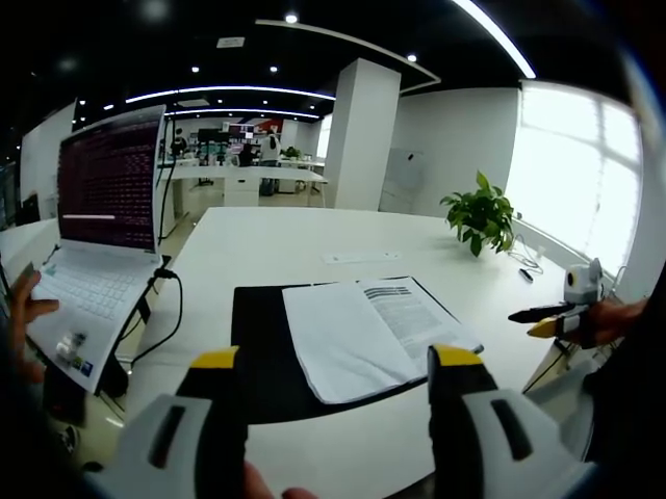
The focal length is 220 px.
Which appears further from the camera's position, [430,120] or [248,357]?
[430,120]

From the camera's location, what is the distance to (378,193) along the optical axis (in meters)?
3.220

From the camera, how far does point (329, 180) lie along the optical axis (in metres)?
3.140

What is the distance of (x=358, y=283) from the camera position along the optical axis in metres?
0.553

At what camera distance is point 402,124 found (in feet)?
11.322

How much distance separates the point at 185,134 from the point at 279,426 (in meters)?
6.924

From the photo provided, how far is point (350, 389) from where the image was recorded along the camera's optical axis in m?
0.281

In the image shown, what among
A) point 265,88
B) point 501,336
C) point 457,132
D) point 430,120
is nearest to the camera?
point 501,336

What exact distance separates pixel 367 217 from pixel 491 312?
0.810 m

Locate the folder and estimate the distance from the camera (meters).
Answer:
(265, 344), 0.342 meters

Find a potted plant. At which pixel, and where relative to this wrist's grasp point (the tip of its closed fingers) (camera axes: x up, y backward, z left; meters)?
[481, 213], offset (0.222, -0.713, -0.657)

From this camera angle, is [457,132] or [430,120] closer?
[457,132]

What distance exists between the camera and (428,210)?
3101mm

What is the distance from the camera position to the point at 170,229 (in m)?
2.361

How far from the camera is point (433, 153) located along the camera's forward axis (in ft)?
9.475

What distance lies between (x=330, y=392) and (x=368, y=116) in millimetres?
3132

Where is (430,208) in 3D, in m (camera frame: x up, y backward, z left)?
(0.621, -3.058, -1.428)

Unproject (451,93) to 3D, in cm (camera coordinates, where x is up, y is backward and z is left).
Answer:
(238.6, -235.8, -175.9)

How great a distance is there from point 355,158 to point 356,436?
3.028 meters
